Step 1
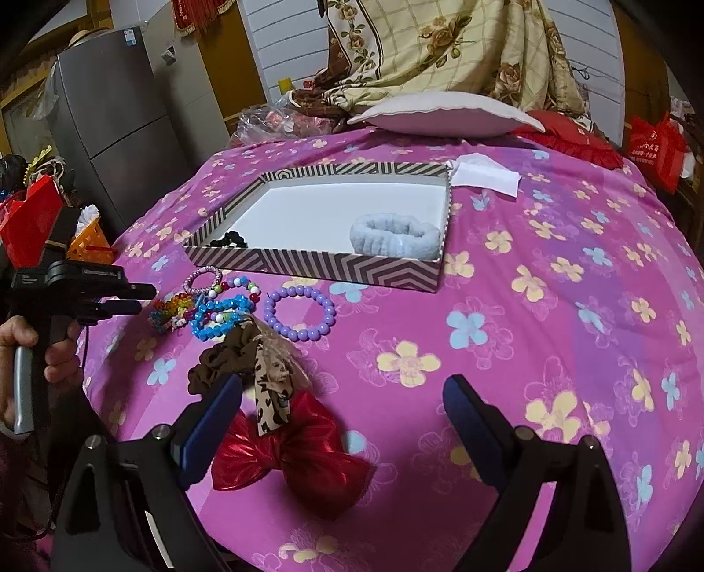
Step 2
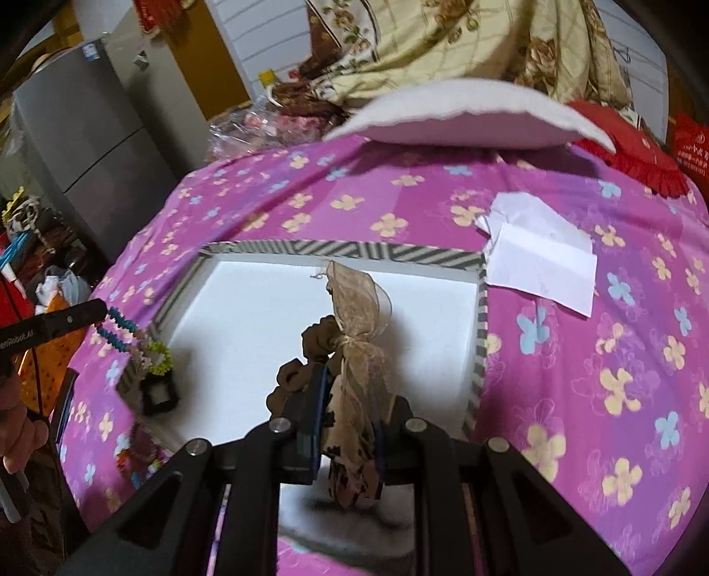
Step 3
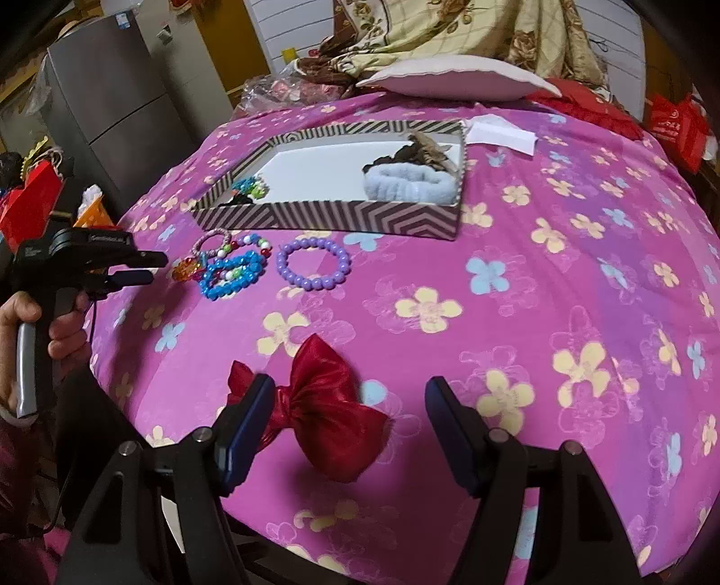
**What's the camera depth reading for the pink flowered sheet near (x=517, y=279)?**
184 millimetres

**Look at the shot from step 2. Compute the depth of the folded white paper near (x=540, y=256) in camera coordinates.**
192 millimetres

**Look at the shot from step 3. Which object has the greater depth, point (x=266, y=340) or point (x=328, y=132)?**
point (x=328, y=132)

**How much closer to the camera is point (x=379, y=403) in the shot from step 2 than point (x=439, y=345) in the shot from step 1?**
104 millimetres

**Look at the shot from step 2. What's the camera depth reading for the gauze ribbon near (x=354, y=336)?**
122 millimetres

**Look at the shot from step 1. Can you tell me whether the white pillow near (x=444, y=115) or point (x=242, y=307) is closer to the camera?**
point (x=242, y=307)

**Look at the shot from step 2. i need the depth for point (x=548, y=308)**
170 millimetres

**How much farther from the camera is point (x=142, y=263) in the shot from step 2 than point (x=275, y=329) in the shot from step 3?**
270 millimetres

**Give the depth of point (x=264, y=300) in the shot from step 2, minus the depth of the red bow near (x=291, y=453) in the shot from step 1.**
132 millimetres

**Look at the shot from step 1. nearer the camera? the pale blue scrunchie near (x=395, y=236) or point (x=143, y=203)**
the pale blue scrunchie near (x=395, y=236)

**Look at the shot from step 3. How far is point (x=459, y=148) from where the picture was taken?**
317 millimetres

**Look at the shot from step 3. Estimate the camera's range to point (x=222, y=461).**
67 millimetres

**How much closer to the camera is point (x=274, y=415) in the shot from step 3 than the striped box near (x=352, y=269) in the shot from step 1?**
92 millimetres

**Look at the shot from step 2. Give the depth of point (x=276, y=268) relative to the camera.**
302 millimetres

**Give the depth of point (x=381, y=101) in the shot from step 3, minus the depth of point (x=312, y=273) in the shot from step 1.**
262 millimetres

